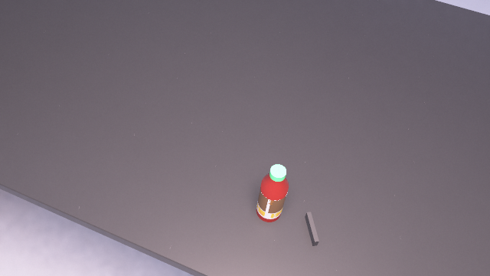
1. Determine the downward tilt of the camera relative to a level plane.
52 degrees
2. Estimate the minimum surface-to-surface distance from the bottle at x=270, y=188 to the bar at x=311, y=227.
51 mm
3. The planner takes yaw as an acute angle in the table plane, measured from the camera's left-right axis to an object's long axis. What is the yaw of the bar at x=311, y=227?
81 degrees
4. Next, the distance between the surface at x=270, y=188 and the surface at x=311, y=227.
141 mm
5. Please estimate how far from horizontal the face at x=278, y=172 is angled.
1 degree
